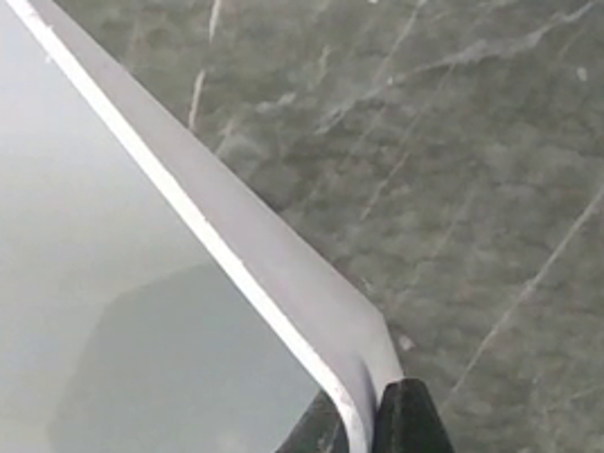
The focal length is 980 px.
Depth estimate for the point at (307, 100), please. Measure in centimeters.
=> 42.5 cm
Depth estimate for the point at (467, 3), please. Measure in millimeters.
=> 404 mm
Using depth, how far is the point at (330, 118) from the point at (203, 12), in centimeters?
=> 7.5 cm
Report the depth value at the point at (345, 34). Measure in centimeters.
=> 42.0 cm
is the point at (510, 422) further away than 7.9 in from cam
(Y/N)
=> Y
